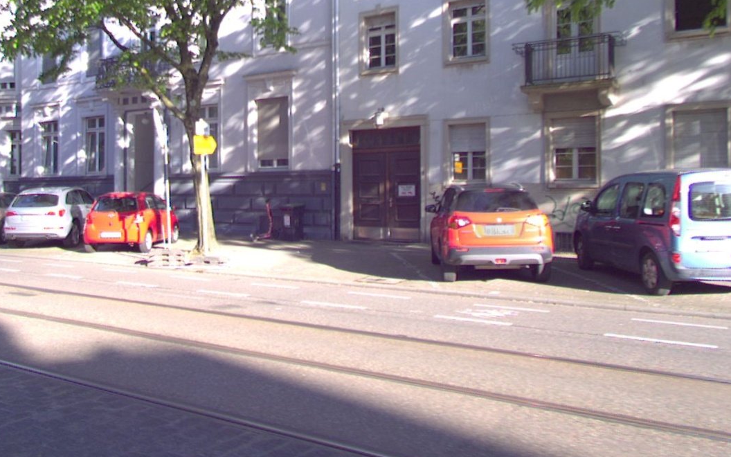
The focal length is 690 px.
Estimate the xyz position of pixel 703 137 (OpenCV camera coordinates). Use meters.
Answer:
(7.03, -1.90, 15.67)

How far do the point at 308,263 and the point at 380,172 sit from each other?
5.01 metres

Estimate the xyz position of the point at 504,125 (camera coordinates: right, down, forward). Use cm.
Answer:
(336, -247, 1748)

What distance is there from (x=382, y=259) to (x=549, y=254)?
18.0 feet

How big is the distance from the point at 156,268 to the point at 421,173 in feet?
25.6

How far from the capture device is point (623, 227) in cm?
1172

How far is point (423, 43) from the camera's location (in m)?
18.4

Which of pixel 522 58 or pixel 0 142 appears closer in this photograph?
pixel 522 58

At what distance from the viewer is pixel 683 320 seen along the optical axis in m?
9.54

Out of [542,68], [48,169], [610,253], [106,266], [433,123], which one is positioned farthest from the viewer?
[48,169]

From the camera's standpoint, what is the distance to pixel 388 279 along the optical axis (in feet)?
42.5

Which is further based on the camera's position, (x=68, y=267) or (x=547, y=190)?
(x=547, y=190)

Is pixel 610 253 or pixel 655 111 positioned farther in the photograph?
pixel 655 111

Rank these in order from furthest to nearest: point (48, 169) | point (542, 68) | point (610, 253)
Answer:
point (48, 169), point (542, 68), point (610, 253)

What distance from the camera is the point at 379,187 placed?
770 inches

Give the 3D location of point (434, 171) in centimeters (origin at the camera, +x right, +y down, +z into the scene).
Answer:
(175, -146, 1845)

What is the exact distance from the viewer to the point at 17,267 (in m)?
15.2

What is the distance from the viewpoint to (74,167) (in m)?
25.6

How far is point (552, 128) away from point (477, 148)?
188 centimetres

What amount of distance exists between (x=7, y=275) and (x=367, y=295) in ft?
24.3

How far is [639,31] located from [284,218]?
390 inches

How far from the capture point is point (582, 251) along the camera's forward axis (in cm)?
1349

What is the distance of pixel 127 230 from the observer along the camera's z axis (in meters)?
16.5
